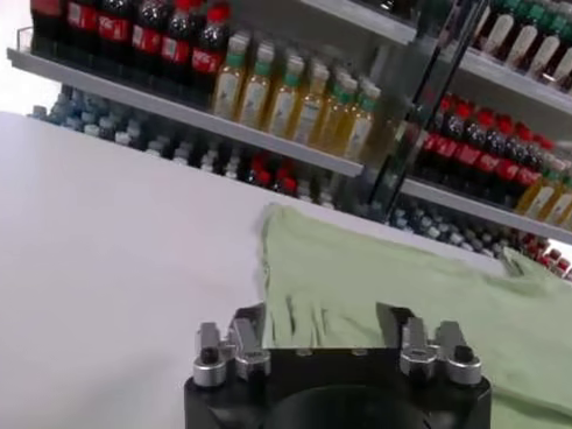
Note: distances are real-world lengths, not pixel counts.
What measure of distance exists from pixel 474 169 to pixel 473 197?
86mm

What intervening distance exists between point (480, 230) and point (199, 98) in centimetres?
104.5

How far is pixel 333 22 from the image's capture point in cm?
117.7

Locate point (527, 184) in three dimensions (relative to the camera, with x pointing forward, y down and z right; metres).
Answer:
(1.114, -0.088, 0.721)

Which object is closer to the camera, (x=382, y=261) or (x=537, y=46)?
(x=382, y=261)

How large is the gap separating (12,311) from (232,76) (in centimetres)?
81.1

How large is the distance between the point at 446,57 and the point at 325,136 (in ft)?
1.13

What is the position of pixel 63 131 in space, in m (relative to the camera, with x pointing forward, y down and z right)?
(0.459, -0.097, -0.260)

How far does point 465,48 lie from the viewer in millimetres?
836

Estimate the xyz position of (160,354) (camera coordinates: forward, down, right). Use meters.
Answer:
(0.240, 0.087, -0.078)

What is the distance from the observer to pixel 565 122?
137.7 centimetres

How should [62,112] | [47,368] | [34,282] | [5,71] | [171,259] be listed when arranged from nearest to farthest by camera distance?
1. [47,368]
2. [34,282]
3. [171,259]
4. [62,112]
5. [5,71]

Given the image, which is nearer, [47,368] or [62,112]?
[47,368]

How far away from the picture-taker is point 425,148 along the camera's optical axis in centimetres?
104.9

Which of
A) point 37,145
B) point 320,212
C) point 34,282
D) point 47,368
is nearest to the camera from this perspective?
point 47,368

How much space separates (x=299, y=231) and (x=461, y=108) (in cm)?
81.6

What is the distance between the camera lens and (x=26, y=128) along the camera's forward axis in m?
0.43

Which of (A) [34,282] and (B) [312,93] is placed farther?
(B) [312,93]

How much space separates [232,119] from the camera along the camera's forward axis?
0.99 meters

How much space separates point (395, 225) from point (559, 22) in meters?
0.69

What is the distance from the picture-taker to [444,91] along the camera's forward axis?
870 millimetres

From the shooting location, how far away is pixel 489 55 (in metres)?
0.99

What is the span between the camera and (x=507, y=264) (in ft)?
1.83
